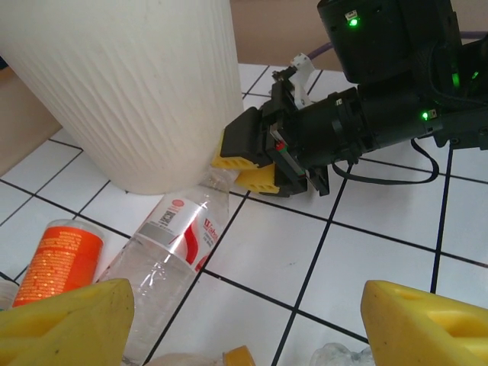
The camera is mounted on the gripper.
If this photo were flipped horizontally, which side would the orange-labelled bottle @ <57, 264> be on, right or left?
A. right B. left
A.

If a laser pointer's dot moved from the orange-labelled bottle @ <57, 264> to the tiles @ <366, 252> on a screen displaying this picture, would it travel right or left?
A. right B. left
A.

